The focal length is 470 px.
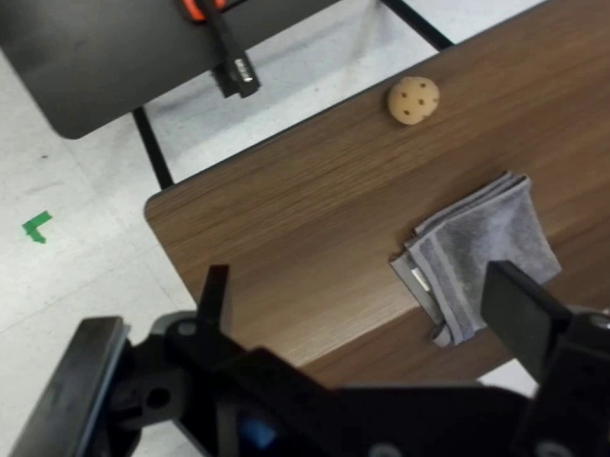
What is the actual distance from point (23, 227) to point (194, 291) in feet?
2.94

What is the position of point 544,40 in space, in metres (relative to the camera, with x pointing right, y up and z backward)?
(0.271, 0.214, -0.545)

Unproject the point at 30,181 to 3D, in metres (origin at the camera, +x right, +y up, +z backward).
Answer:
(-0.706, 0.122, -1.165)

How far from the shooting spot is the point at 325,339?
618mm

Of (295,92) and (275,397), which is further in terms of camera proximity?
(295,92)

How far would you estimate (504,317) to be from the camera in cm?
15.1

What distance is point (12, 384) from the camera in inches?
52.89

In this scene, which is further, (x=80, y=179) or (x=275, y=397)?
(x=80, y=179)

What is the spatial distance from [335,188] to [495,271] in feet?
1.30

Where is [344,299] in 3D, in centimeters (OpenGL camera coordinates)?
(5.0, -9.2, -60.5)

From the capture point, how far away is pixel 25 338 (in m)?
1.31

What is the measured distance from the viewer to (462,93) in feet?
1.78

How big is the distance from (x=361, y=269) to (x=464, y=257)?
0.449ft

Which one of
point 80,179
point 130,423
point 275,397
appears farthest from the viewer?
point 80,179

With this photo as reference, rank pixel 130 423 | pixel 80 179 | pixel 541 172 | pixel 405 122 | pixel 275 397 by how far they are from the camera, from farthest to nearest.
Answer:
pixel 80 179 > pixel 541 172 > pixel 405 122 > pixel 130 423 > pixel 275 397

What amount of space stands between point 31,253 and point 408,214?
1085 millimetres

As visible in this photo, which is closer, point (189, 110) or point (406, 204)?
point (406, 204)

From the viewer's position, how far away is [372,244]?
1.920 ft

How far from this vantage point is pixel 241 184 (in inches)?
20.45

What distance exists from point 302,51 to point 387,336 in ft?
2.86

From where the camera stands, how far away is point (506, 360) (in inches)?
27.52

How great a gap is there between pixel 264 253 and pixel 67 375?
1.514ft

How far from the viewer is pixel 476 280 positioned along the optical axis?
0.62m
